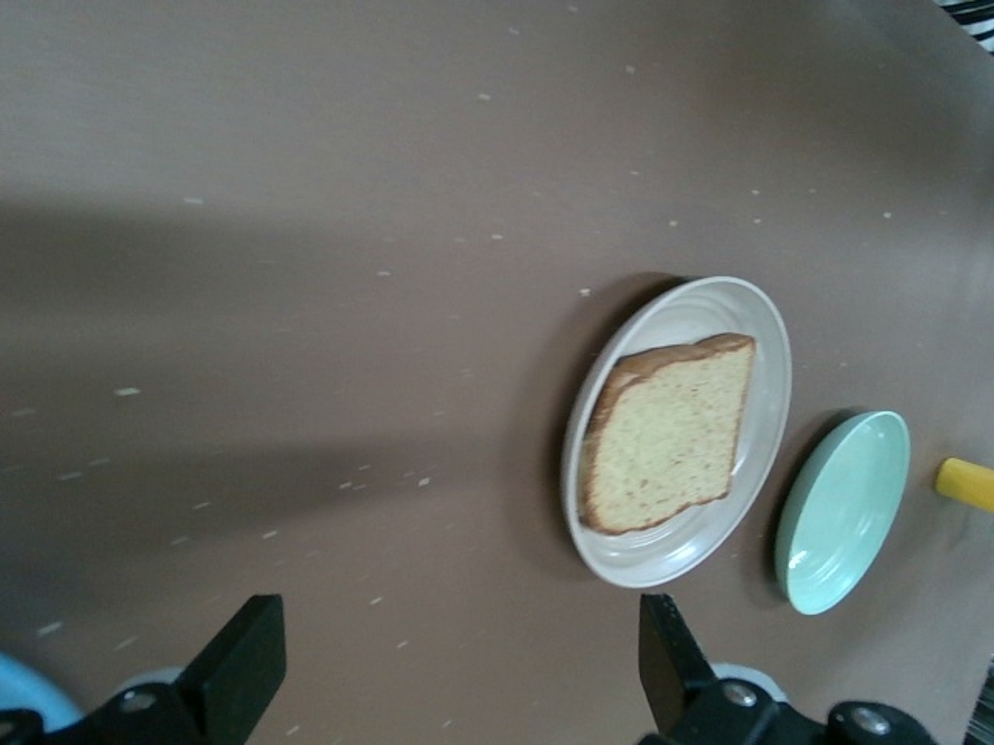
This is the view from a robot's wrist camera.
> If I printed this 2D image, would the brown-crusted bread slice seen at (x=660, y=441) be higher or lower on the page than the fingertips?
higher
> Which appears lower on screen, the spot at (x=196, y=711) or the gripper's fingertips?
the spot at (x=196, y=711)
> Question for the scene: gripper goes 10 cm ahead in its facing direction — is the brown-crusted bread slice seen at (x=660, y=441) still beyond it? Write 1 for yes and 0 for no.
1
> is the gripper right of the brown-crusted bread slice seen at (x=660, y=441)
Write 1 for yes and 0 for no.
0
